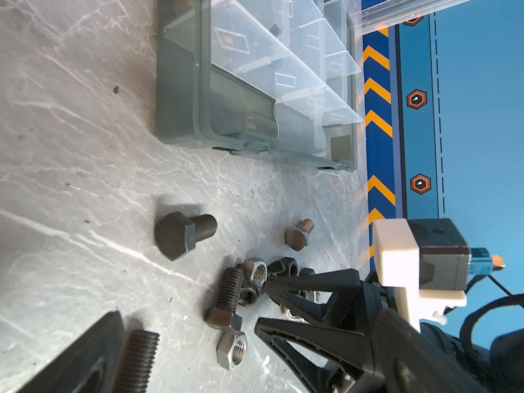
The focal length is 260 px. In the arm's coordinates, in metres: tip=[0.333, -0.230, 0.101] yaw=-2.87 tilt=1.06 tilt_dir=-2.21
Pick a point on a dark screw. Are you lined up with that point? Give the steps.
Dark screw: pixel (180, 231)
Where the gripper would land if it went straight down: (117, 285)
Offset right in the image ≈ 0.024 m
Offset up in the image ≈ 0.027 m
Image right, in the arm's axes = (cos(yaw), sin(yaw)) = (cos(-2.87), sin(-2.87)) = (-0.963, -0.268)
Image up, in the arm's axes = (-sin(yaw), cos(yaw)) = (0.268, -0.963)
Move = offset right × image right + offset up × image up = 0.024 × (-0.963, -0.268) + 0.027 × (0.268, -0.963) = (-0.016, -0.032) m
New position = tip + move = (0.333, -0.230) + (-0.016, -0.032) = (0.317, -0.262) m
Length of the move = √((-0.016)² + (-0.032)²) = 0.036 m
Lined up (within 0.02 m)? 0.036 ≥ 0.02, so no
